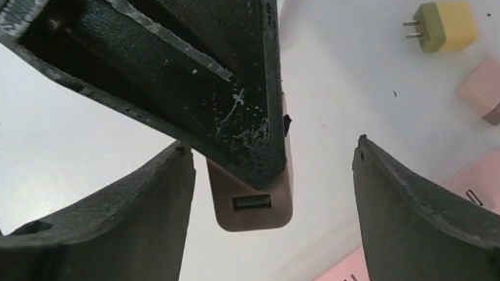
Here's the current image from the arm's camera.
Suppose a sheet of paper hides the photo's left half. Would most of the pink plug @ [496, 91] be hidden?
Options: no | yes
no
If a plate must go to the left of both the pink plug @ [496, 91] and the adapter @ [252, 207] in the image, which one must it go beside, the pink plug @ [496, 91] or the adapter @ [252, 207]?
Options: the pink plug | the adapter
the adapter
Suppose the adapter @ [252, 207] gets carried past the yellow plug @ [445, 26] to its far side. Would it go left or right across the image?
Options: right | left
right
Measuring in pixels up from the bottom edge of the photo, is the pink plug @ [496, 91] at a greater height than the yellow plug @ [445, 26]?
Options: no | yes
no
If a horizontal line swept down the image from its top edge, which would it touch first, the adapter @ [252, 207] or the pink plug @ [496, 91]?
Options: the pink plug | the adapter
the pink plug
